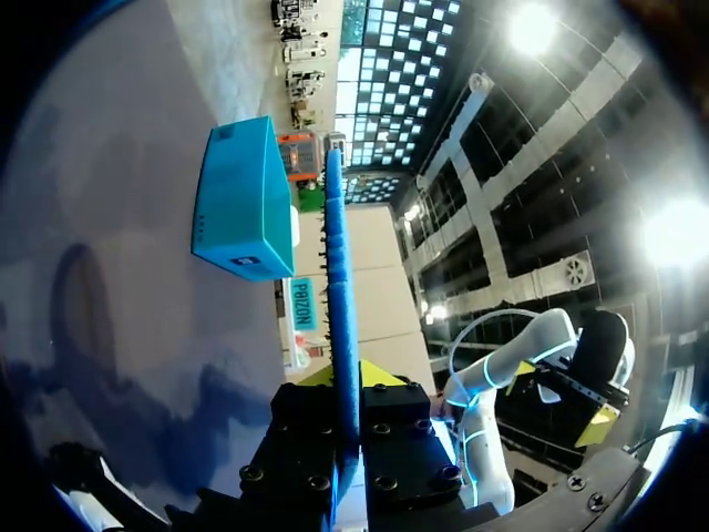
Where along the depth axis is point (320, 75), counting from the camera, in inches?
Maybe 196.2 in.
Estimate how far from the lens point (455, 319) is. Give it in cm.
About 644.4 cm.
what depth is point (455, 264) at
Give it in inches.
I'd say 254.5 in.
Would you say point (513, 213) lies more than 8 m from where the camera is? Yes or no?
no
